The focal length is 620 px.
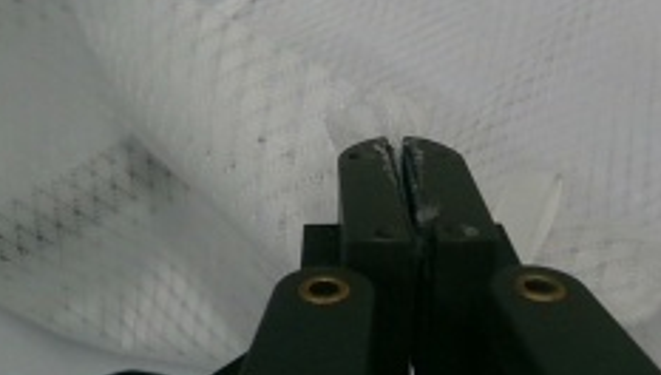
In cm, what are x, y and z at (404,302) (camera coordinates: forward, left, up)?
(8.2, -1.0, -1.5)

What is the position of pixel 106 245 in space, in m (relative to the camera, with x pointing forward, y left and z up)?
(0.223, 0.079, -0.021)

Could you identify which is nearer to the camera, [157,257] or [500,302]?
[500,302]

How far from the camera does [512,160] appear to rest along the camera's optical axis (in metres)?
0.22

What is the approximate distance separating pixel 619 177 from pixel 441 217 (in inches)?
5.92

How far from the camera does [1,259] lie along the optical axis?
229 millimetres

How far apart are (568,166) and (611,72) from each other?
46mm

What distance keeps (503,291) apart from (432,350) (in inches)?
0.57

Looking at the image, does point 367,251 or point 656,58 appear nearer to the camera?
point 367,251

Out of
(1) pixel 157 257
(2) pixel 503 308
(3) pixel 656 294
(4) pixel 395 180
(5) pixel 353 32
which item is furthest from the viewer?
(5) pixel 353 32

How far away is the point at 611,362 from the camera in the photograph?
0.198ft

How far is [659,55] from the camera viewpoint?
0.23 metres

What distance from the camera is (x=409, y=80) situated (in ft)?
0.81

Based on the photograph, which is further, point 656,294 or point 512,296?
point 656,294

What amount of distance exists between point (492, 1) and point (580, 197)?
0.329 feet

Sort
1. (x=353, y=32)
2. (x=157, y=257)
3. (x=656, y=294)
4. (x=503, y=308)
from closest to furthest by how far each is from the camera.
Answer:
(x=503, y=308), (x=656, y=294), (x=157, y=257), (x=353, y=32)

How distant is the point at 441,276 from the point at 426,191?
17mm

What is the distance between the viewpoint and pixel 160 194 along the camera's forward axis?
22.1cm

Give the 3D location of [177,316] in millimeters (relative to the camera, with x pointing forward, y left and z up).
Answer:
(209, 51, -43)

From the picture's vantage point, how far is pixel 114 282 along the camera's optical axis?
22.0cm

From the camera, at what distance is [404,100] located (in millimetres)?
243

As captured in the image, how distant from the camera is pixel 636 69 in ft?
0.75

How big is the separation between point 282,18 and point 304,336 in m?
0.23
